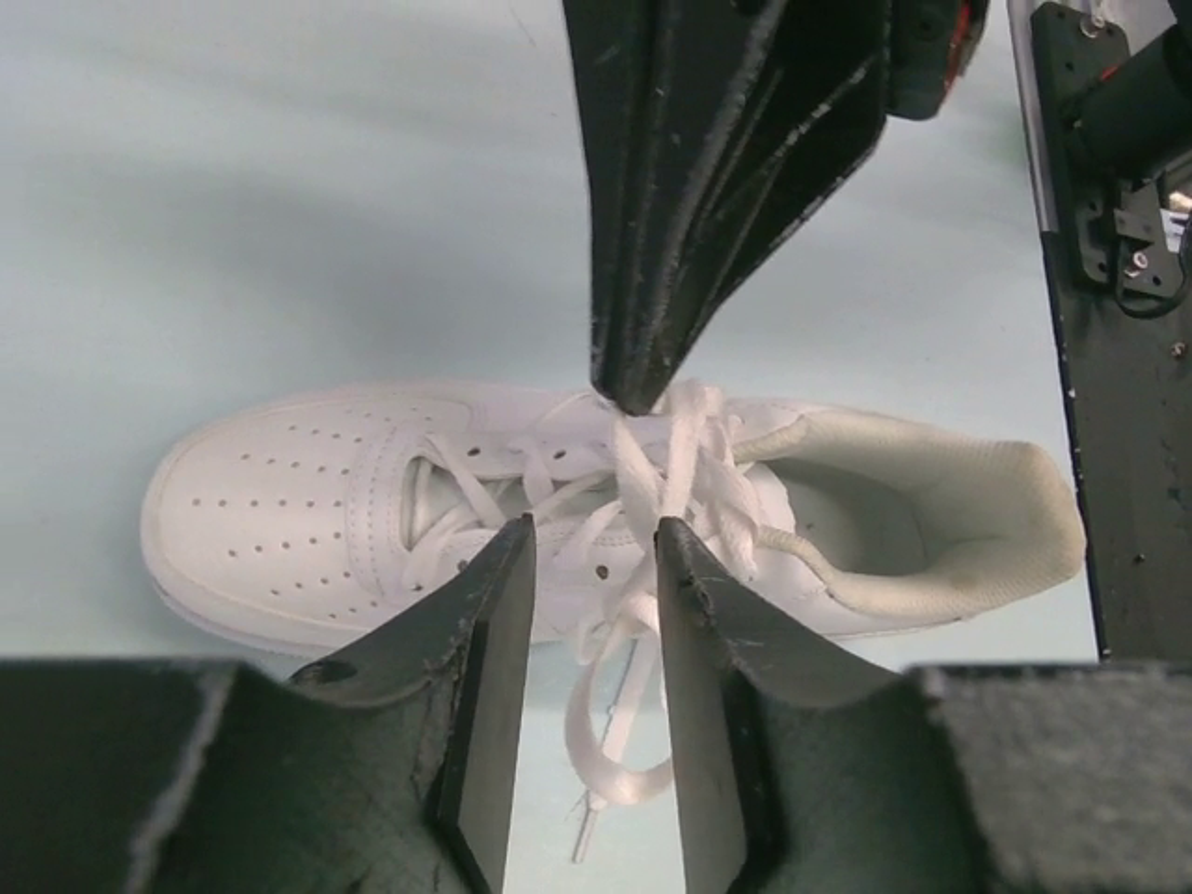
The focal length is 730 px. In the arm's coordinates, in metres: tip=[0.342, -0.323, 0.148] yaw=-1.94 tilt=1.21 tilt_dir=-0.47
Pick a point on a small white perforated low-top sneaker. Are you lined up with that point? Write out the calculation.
Small white perforated low-top sneaker: pixel (311, 513)
Going straight down, the gripper lands at: (506, 606)
Error right in the image ≈ -0.065 m
Error up in the image ≈ 0.018 m
Image right, in the arm's axes = (cos(yaw), sin(yaw)) = (cos(-1.94), sin(-1.94)) = (-0.361, -0.933)
Image up, in the arm's axes = (-sin(yaw), cos(yaw)) = (0.933, -0.361)
Move = error right × image right + error up × image up = -0.065 × (-0.361, -0.933) + 0.018 × (0.933, -0.361) = (0.040, 0.054) m
New position = tip + move = (0.342, -0.323) + (0.040, 0.054) = (0.382, -0.269) m
Distance to move = √(0.040² + 0.054²) = 0.067 m
Lined up (within 0.02 m)? 0.067 ≥ 0.02, so no
